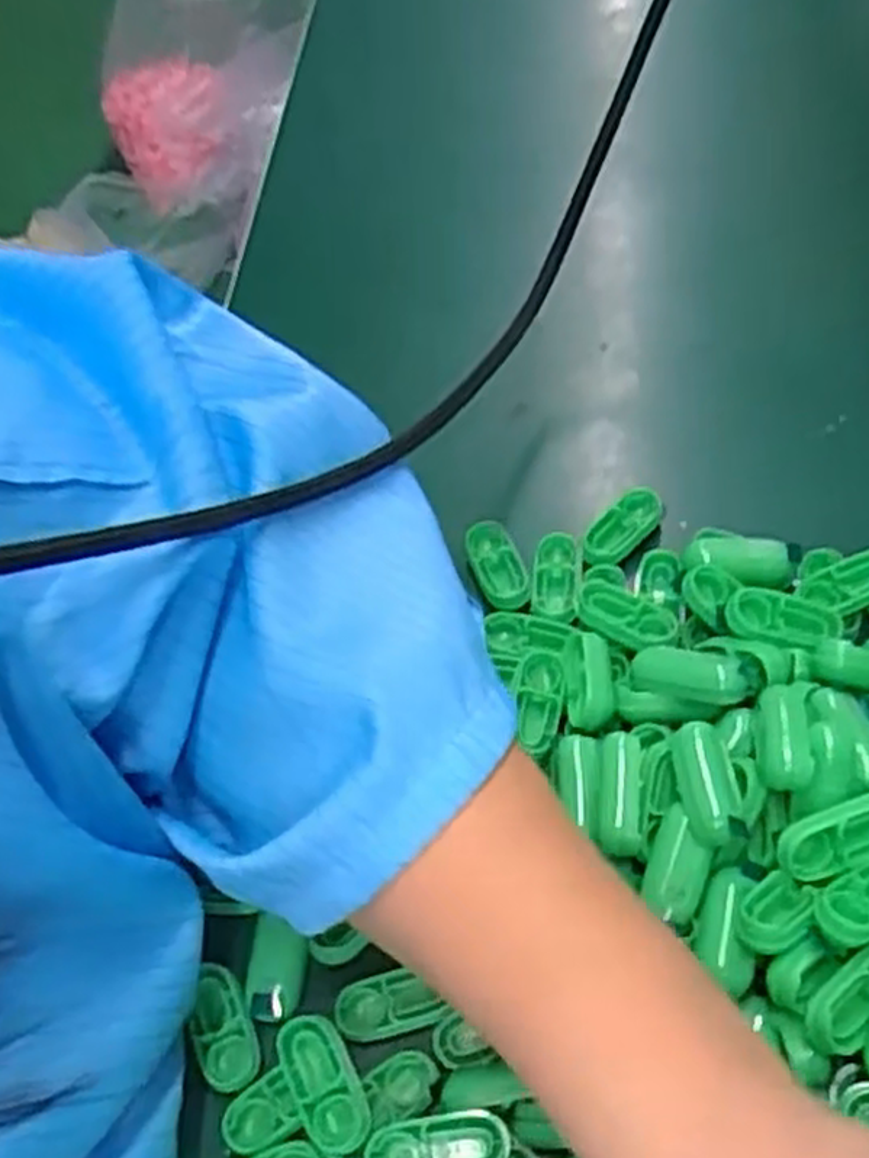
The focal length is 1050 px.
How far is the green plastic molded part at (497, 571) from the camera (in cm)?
34.6
